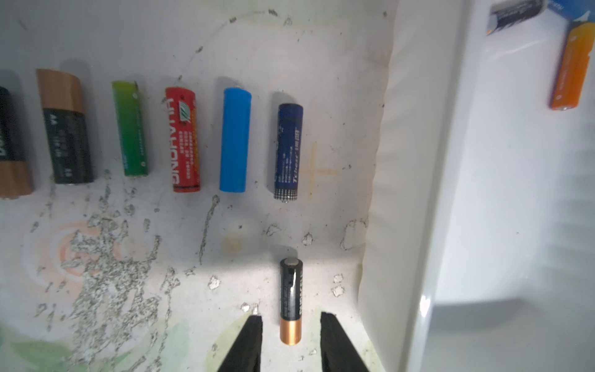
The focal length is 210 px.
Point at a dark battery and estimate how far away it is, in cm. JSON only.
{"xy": [290, 115], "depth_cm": 10.6}
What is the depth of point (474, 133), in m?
0.127
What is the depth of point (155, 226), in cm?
11.9
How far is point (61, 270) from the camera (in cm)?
11.7
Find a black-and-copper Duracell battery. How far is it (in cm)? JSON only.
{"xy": [60, 95], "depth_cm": 9.4}
